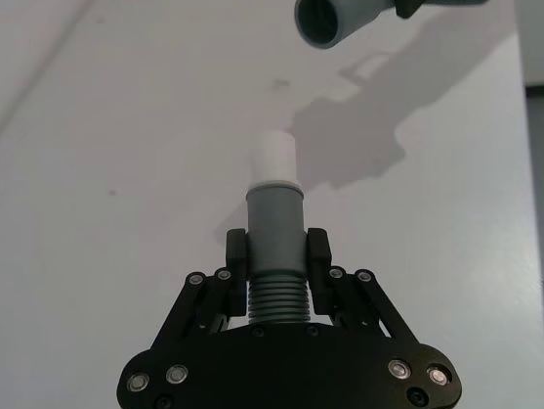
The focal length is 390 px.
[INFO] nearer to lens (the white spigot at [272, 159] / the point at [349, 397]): The point at [349, 397].
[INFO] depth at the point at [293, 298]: 0.152 meters.
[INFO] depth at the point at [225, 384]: 0.102 meters.
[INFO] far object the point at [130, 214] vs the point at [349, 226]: The point at [130, 214].
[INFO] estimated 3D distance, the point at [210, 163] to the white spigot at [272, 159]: 0.184 meters.
